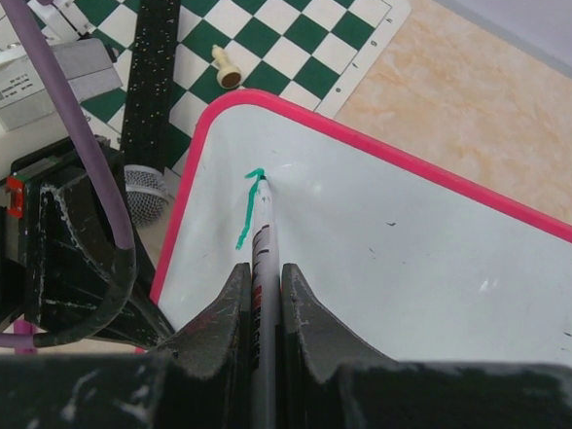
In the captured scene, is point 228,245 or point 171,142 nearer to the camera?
point 228,245

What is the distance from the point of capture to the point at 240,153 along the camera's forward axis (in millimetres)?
192

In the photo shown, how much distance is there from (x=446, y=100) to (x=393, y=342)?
0.316m

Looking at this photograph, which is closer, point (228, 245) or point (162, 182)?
point (228, 245)

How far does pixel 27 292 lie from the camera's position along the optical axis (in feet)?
0.726

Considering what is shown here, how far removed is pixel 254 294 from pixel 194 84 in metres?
0.344

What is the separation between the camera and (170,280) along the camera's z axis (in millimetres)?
232

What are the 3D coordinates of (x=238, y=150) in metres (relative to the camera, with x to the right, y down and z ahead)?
(-0.022, -0.029, 0.192)

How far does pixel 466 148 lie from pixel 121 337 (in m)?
0.371

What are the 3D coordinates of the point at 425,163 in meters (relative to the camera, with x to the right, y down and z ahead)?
(0.060, -0.022, 0.180)

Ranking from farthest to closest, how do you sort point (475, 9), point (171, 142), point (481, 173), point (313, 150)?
point (475, 9) → point (481, 173) → point (171, 142) → point (313, 150)

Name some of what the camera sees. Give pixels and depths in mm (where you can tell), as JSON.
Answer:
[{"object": "microphone", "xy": [150, 94], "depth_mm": 366}, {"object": "white marker", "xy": [264, 240], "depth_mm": 153}, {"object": "board", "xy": [453, 289], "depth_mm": 201}, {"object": "short teal stroke", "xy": [245, 216]}]

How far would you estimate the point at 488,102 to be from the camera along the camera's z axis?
45.5 centimetres

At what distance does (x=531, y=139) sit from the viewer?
450 millimetres

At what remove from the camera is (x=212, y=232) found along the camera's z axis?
0.214 m

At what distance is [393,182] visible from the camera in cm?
18.5

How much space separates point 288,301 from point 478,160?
0.395 metres

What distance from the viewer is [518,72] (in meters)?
0.470
